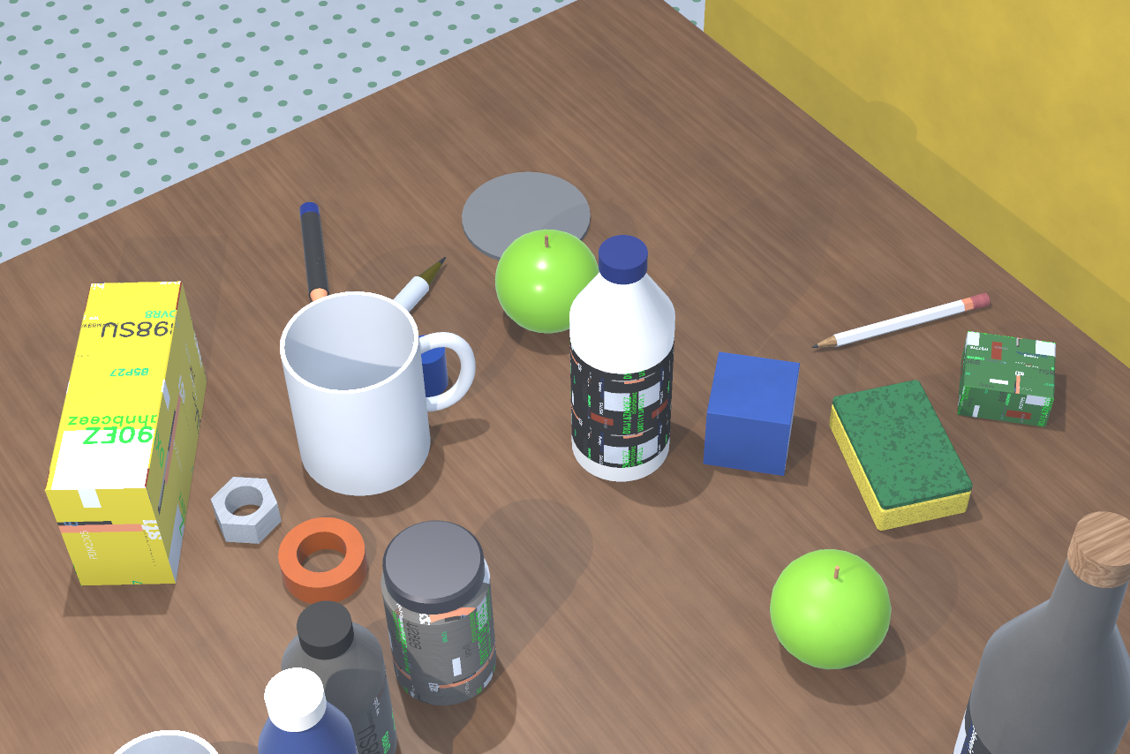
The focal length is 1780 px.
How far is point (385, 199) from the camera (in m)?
1.386
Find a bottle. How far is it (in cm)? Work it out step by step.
Pixel: (621, 365)
Endpoints: (570, 358), (673, 358)
Apparent size = 673 - 570 = 103 px
Physical size ≈ 6.5 cm
Distance = focal length · physical size / apparent size = 1780 · 6.5 / 103 = 112.3 cm
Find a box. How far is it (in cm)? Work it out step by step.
Pixel: (129, 434)
Endpoints: (103, 584), (149, 281)
Apparent size = √((149 - 103)² + (584 - 281)²) = 306 px
Physical size ≈ 20.2 cm
Distance = focal length · physical size / apparent size = 1780 · 20.2 / 306 = 117.5 cm
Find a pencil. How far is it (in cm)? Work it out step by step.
Pixel: (906, 321)
Endpoints: (811, 347), (988, 298)
Apparent size = √((988 - 811)² + (347 - 298)²) = 184 px
Physical size ≈ 13.8 cm
Distance = focal length · physical size / apparent size = 1780 · 13.8 / 184 = 133.5 cm
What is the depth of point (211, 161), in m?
2.751
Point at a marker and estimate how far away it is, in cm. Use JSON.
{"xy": [313, 251], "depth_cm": 132.8}
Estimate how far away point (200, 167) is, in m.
2.742
